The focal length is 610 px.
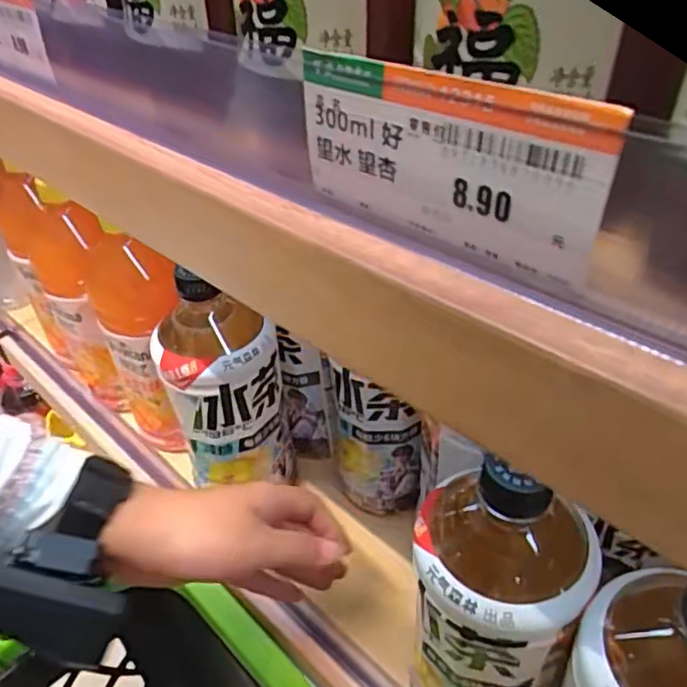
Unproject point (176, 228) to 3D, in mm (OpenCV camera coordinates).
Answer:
(-57, -39, 207)

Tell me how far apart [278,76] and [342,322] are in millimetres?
71

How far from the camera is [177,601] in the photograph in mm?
500

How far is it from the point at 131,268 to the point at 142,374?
0.09 metres

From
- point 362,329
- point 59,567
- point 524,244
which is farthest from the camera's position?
point 59,567

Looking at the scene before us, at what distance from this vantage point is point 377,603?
1.473 feet

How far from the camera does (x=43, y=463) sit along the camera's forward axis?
28.6cm

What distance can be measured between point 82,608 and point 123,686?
35.1 cm

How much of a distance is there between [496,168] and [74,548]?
250 mm

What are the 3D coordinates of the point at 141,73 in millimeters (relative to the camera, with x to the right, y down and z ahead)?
(-74, -98, 224)

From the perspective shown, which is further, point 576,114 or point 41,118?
point 41,118

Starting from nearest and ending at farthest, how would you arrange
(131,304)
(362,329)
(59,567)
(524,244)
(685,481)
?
(685,481) → (524,244) → (362,329) → (59,567) → (131,304)

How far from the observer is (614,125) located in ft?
0.36

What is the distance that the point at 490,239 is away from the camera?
141mm

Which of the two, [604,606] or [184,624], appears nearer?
[604,606]

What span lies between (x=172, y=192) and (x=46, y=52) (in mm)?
124

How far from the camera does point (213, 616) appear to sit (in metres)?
0.46

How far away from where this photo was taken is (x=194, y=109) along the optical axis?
0.22 meters

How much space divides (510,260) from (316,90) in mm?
67

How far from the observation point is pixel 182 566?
31.2 cm

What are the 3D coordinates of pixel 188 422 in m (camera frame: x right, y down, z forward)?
(-0.110, 0.056, 0.438)

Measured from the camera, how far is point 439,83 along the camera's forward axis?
131 millimetres
